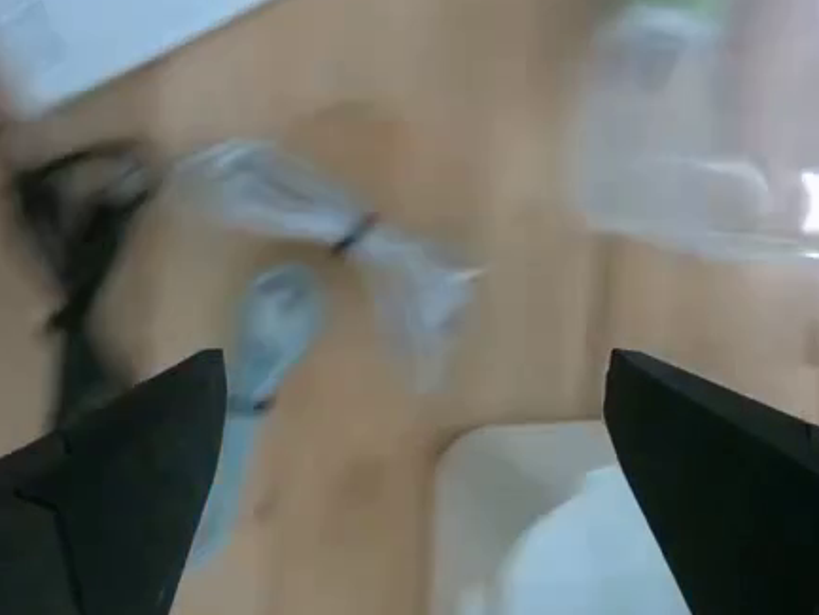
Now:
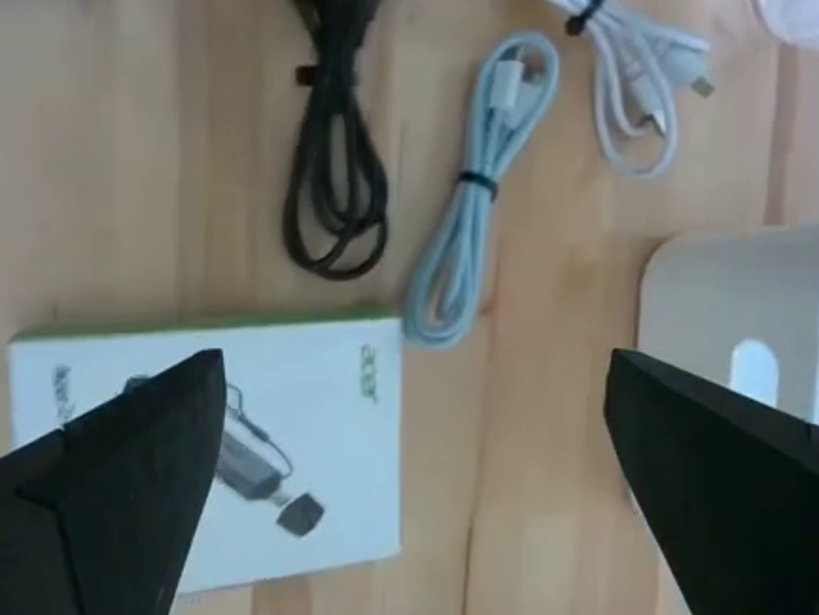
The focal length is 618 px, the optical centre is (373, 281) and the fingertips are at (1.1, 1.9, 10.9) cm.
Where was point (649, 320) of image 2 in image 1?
[446, 507]
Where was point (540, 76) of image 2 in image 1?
[301, 302]
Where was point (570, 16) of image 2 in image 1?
[330, 244]
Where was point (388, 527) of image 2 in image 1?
out of view
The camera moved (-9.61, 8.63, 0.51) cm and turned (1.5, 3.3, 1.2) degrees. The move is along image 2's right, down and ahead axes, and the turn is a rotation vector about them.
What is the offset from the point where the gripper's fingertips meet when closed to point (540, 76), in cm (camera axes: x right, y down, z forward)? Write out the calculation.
Match in image 1: (301, 302)
Lens distortion: small
With the camera's turn undone = (301, 302) rotated by (-1.5, -3.3, -1.2) degrees = (265, 320)
Disparity in x = 265 - 540 = -275 px
Pixels from centre = 265 - 373 = -108 px
Depth = (focal length * move right - pixels from centre * move ahead) / disparity = (618 * (-9.61) - (-108) * 0.51) / (-275) = (-5938.98 - (-55.08)) / (-275) = -5883.9 / (-275) = 21.4 cm
Right of the camera = (x - centre x) * depth / focal length = (540 - 373) * 21.4 / 618 = 5.8 cm
Down from the camera = (y - centre y) * depth / focal length = (76 - 281) * 21.4 / 618 = -7.1 cm
Offset = (right, down, depth) - fingertips = (5.8, -7.1, 21.4) - (1.1, 1.9, 10.9) = (4.7, -9.0, 10.5) cm
Between the fingers? no
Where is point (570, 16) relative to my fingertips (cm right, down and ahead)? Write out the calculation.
Match in image 1: (330, 244)
Lens distortion: small
With the camera's turn undone = (330, 244) rotated by (-1.5, -3.3, -1.2) degrees = (294, 261)
Disparity in x = 294 - 570 = -276 px
Pixels from centre = 294 - 373 = -79 px
Depth = (focal length * move right - pixels from centre * move ahead) / disparity = (618 * (-9.61) - (-79) * 0.51) / (-276) = (-5938.98 - (-40.29)) / (-276) = -5898.69 / (-276) = 21.4 cm
Right of the camera = (x - centre x) * depth / focal length = (570 - 373) * 21.4 / 618 = 6.8 cm
Down from the camera = (y - centre y) * depth / focal length = (16 - 281) * 21.4 / 618 = -9.2 cm
Offset = (right, down, depth) - fingertips = (6.8, -9.2, 21.4) - (1.1, 1.9, 10.9) = (5.7, -11.1, 10.5) cm
Between the fingers? no
